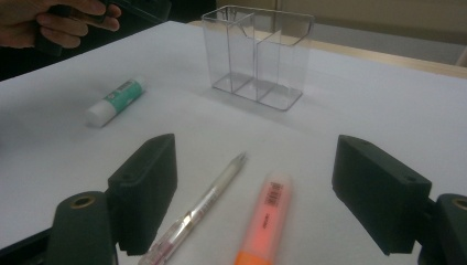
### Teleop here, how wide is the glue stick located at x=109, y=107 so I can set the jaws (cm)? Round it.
3 centimeters

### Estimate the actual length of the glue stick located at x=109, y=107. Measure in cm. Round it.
10 centimeters

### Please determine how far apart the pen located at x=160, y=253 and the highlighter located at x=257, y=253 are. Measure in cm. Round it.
7 centimeters

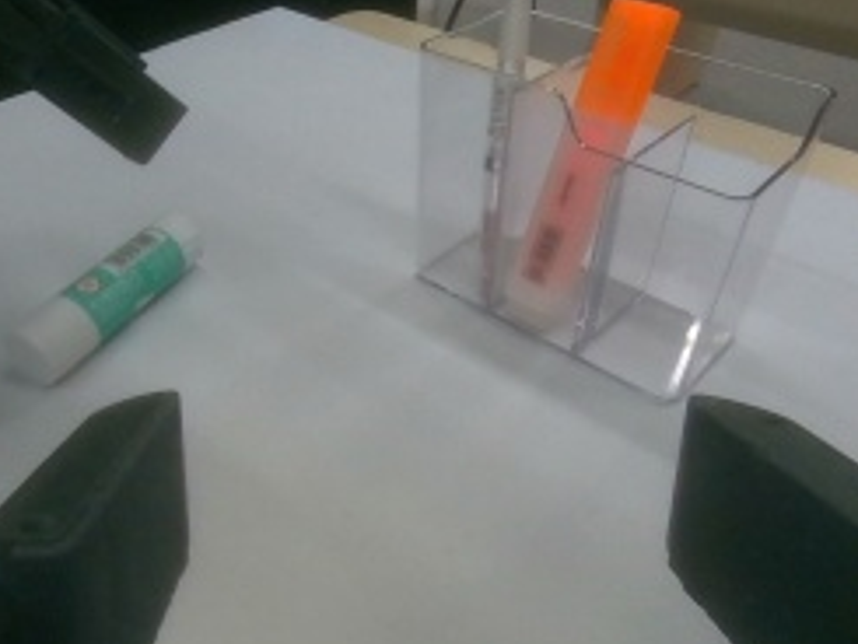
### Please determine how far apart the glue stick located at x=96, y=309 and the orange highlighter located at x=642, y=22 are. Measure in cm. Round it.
22 centimeters

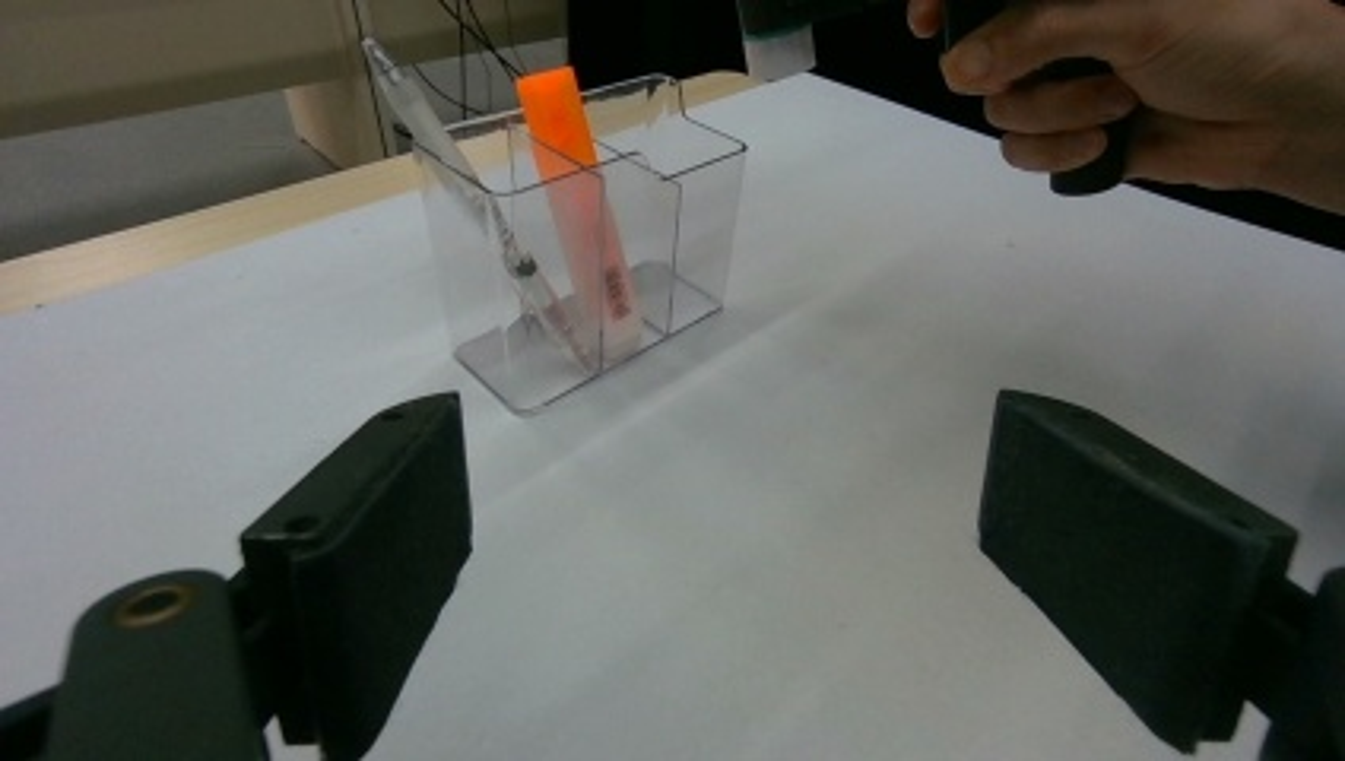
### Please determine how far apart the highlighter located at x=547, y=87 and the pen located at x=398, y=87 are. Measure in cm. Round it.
6 centimeters

